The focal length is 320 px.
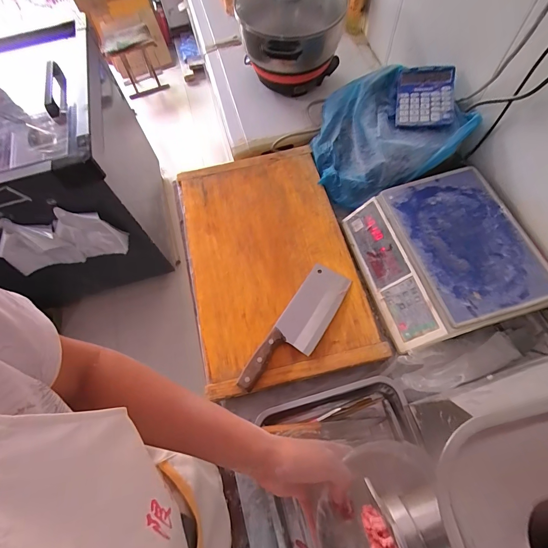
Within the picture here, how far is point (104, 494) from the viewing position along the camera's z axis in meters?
0.239

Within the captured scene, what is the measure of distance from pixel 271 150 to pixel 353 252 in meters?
0.367

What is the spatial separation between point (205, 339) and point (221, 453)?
0.281m

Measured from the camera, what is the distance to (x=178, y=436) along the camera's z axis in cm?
38.6

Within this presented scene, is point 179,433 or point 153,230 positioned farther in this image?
point 153,230

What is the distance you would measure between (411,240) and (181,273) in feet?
4.266

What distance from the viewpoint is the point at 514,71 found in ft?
1.848

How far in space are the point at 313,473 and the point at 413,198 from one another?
571 millimetres

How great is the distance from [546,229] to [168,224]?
1.502 metres

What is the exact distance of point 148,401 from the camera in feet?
1.225

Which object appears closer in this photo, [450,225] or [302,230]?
[450,225]

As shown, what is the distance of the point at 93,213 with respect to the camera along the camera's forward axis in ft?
3.422

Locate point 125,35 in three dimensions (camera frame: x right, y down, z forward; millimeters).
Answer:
(-683, -1095, 1448)

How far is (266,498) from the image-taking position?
538mm

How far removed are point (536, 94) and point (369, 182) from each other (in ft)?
1.038

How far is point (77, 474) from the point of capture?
0.224 meters

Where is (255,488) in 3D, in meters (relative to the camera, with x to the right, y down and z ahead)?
(-0.031, 0.374, 0.550)

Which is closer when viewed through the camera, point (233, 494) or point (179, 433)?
point (179, 433)

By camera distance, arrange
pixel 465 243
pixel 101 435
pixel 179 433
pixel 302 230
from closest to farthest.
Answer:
pixel 101 435 < pixel 179 433 < pixel 465 243 < pixel 302 230

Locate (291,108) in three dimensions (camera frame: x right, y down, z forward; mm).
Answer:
(55, -515, 985)

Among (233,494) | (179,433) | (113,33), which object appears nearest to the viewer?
(179,433)

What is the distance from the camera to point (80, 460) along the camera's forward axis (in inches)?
9.10

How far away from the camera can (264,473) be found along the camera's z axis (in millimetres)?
382
